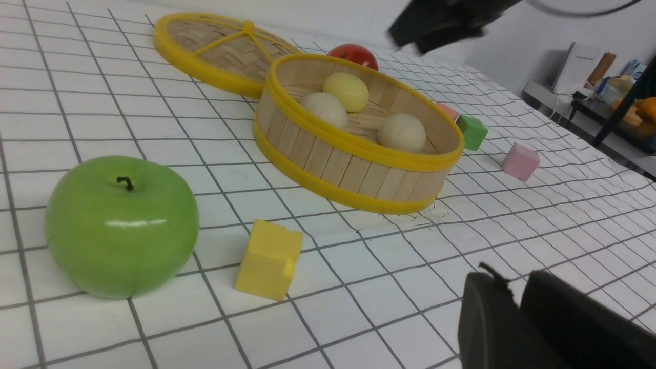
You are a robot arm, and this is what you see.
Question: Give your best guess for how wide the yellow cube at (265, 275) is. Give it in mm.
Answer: Approximately 34 mm.

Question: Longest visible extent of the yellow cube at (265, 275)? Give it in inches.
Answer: Roughly 1.9 in.

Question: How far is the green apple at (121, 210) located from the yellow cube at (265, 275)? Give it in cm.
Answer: Just about 10.0 cm.

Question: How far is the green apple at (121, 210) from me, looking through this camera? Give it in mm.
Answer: About 235 mm from the camera.

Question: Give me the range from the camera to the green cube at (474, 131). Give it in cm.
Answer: Estimated at 63.7 cm.

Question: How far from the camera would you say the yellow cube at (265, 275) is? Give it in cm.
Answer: Its depth is about 29.8 cm.

